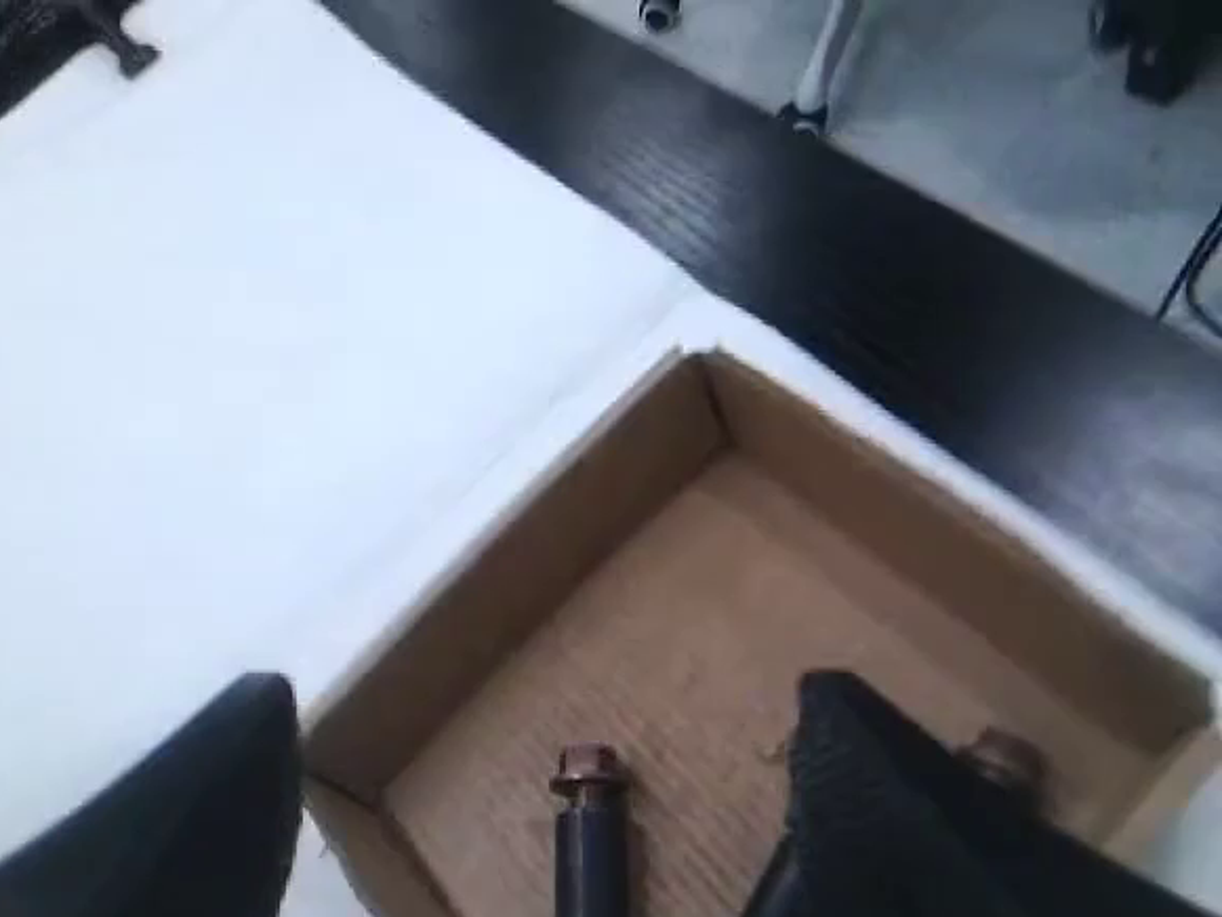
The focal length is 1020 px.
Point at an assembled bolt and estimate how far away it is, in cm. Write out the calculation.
Location: (587, 875)
Opposite edges: (554, 875), (629, 875)
Apparent size = 629 - 554 = 75 px
True size ≈ 1.9 cm
Distance = focal length * true size / apparent size = 1020 * 1.9 / 75 = 25.8 cm
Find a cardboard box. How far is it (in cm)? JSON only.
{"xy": [510, 571], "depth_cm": 29.2}
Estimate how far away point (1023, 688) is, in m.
0.251
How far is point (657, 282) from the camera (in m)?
0.360
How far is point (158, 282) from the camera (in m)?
0.463
